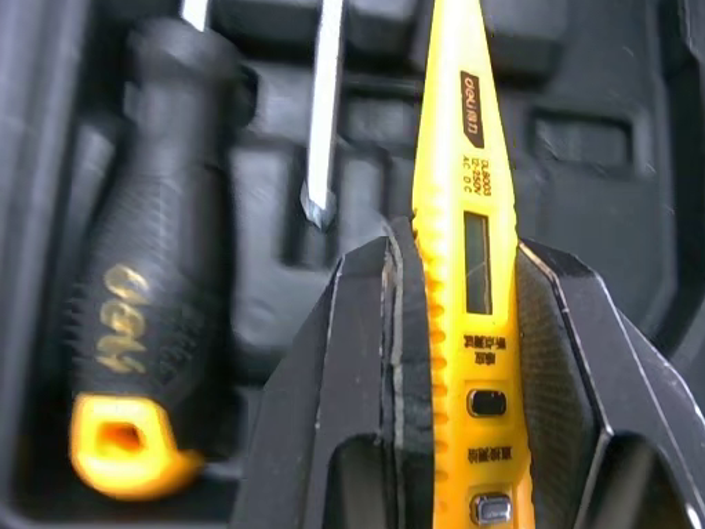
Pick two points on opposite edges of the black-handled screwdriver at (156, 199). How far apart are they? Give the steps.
Real size: about 9.2 cm
Endpoints: (140, 499), (166, 19)
Size in pixels = sqrt((166 - 140)^2 + (499 - 19)^2) = 481 px
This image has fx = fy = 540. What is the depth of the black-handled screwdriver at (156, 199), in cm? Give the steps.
Distance = focal length * real size / size in pixels = 540 * 9.2 / 481 = 10.3 cm
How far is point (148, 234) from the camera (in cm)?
9.9
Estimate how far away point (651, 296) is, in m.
0.12
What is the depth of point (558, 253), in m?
0.09
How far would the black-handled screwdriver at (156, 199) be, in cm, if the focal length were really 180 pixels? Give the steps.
Distance = focal length * real size / size in pixels = 180 * 9.2 / 481 = 3.4 cm
